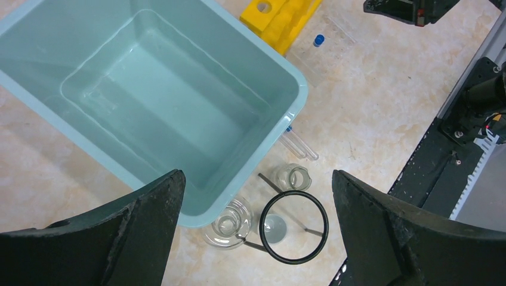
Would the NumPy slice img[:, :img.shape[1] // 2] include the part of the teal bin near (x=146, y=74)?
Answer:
yes
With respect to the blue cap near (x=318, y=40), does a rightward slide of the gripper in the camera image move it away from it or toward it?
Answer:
toward it
